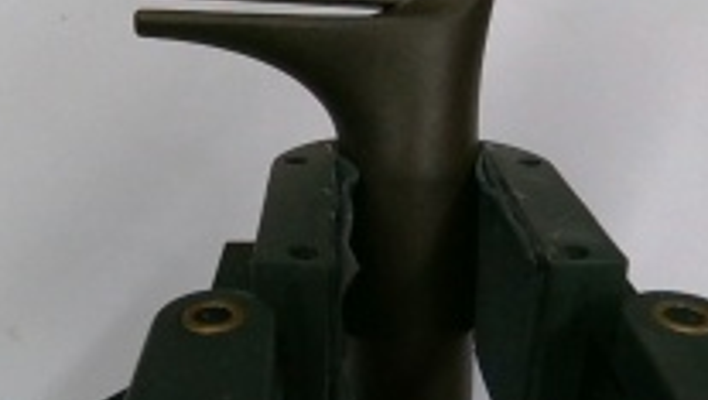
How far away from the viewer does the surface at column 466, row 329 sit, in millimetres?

Approximately 99 millimetres

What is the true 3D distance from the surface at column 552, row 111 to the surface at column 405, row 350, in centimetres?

Approximately 12.4 centimetres

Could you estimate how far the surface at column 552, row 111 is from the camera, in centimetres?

Approximately 20.2 centimetres

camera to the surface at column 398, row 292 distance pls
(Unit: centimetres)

Approximately 9.6 centimetres

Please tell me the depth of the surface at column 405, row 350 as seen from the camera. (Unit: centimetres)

Approximately 9.6 centimetres

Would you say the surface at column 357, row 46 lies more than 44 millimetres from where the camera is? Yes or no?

Yes

